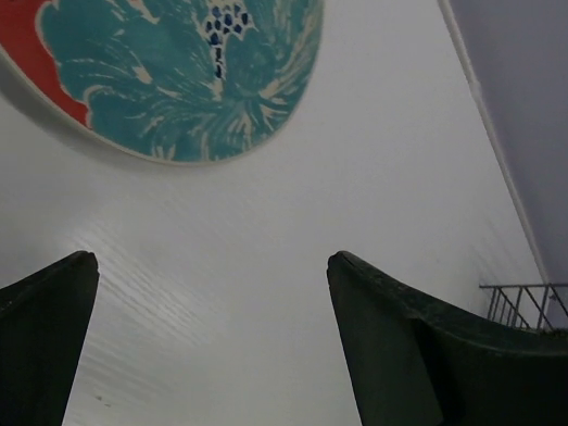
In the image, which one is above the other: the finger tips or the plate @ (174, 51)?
the plate @ (174, 51)
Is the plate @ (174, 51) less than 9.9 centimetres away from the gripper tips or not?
no
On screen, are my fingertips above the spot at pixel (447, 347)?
yes
